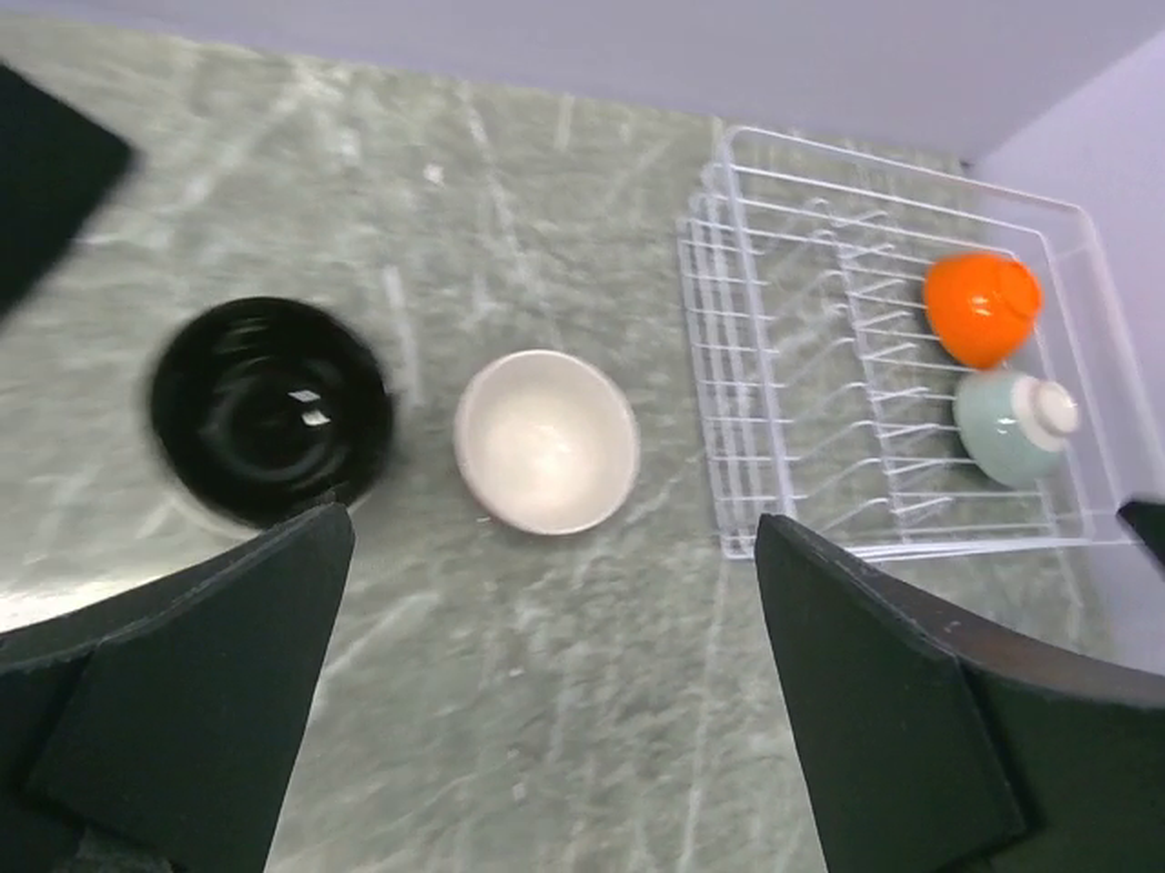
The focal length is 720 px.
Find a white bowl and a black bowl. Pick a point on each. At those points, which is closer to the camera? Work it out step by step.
White bowl: pixel (548, 442), depth ~ 48.6 cm
Black bowl: pixel (275, 410), depth ~ 37.1 cm
Comparison: 37.1 < 48.6
Answer: black bowl
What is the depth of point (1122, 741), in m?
0.049
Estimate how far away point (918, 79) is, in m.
0.650
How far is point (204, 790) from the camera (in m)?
0.094
